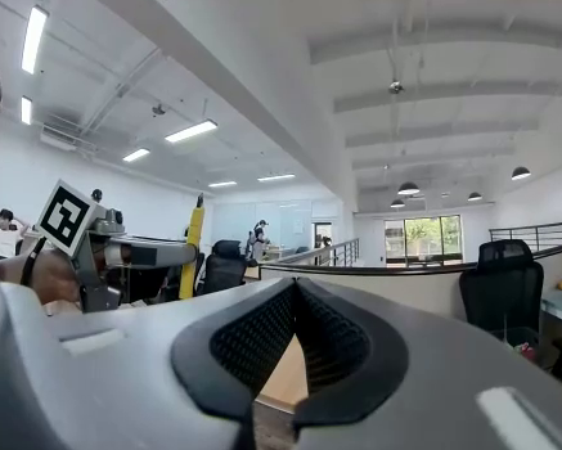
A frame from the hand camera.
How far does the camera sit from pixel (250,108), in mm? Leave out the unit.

1300

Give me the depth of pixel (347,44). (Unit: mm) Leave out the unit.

1772

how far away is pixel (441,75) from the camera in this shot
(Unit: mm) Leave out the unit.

2017

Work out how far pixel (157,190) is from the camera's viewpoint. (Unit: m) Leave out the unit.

5.818

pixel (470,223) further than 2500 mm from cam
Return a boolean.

True

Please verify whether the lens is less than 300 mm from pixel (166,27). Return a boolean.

False

